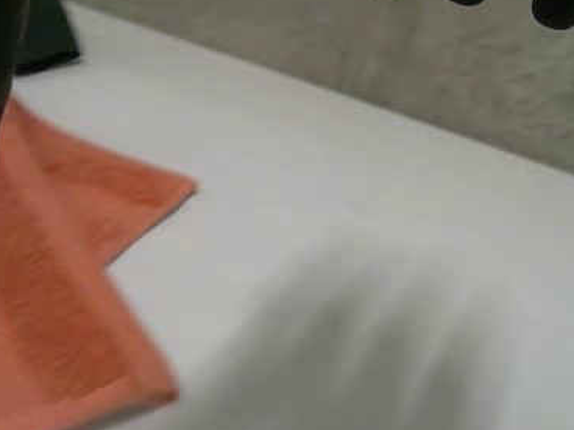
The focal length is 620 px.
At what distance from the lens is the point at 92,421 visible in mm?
275

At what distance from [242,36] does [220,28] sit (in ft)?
0.097

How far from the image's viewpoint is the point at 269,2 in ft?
2.120

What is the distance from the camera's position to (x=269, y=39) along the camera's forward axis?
0.660m

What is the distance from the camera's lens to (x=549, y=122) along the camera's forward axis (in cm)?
56.0

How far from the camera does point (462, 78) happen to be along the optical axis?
58.2 cm

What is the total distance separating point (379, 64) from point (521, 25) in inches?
5.33

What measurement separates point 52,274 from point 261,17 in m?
0.409

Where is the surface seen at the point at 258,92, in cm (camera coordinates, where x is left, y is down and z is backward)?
(2.9, -12.0, -60.2)

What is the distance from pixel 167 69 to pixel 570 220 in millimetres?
397

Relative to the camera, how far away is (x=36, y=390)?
0.286 m

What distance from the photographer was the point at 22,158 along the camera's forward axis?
43.0 centimetres

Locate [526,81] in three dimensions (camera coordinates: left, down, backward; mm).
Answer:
(-216, -121, -558)

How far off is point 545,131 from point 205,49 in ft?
1.185

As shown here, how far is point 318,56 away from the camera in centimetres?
64.0

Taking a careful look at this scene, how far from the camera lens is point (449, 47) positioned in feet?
1.895

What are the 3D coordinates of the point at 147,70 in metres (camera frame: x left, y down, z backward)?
(0.139, -0.143, -0.606)
